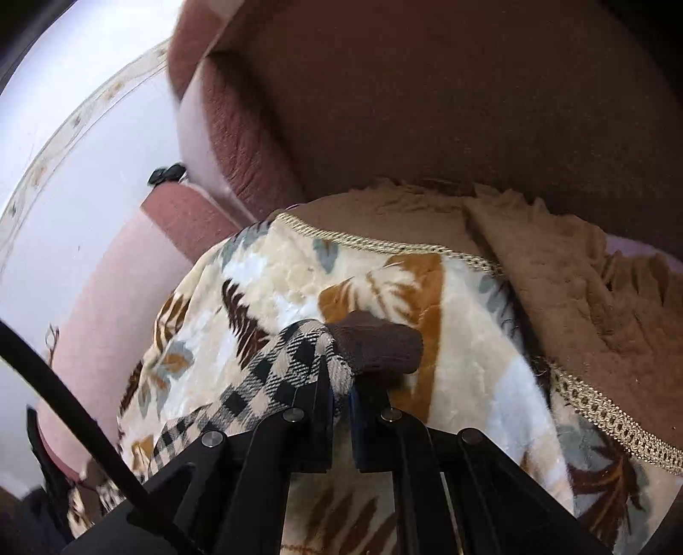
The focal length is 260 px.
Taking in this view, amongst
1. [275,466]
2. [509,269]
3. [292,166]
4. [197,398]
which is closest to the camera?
[275,466]

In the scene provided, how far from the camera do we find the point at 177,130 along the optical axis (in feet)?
1.661

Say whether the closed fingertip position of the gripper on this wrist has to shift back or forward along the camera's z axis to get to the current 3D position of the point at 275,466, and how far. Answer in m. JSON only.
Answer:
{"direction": "back", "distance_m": 0.072}

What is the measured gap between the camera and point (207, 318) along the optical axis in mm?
344

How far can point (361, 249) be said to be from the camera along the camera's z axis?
0.267 m

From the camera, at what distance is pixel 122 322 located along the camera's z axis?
35.2 centimetres

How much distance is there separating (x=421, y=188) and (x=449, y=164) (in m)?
0.052

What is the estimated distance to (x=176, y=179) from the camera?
1.621 feet

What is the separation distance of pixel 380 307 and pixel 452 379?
70 millimetres

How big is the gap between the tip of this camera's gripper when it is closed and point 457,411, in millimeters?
74

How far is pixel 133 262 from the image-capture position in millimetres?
367

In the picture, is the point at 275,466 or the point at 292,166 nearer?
the point at 275,466

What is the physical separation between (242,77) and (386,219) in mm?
373

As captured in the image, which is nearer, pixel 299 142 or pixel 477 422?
pixel 477 422

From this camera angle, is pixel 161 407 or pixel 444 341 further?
pixel 161 407

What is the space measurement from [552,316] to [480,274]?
6.4 cm

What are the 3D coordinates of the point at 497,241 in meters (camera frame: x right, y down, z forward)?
(0.128, -0.042, 0.178)

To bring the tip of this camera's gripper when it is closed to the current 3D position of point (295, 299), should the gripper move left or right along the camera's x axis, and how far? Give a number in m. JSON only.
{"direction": "left", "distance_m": 0.042}

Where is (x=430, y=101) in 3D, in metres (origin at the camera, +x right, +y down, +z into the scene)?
(0.102, -0.209, 0.217)

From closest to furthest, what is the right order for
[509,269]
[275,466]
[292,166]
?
1. [275,466]
2. [509,269]
3. [292,166]

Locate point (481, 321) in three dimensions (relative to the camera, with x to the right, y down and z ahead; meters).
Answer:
(0.089, 0.017, 0.144)

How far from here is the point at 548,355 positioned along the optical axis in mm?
114

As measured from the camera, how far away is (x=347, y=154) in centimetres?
34.8

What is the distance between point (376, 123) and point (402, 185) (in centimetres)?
9.0

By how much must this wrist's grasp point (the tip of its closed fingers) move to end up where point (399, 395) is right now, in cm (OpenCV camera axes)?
(3.7, 2.4, 1.8)

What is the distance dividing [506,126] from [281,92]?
1.120 ft

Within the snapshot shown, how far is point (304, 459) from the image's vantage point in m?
0.067
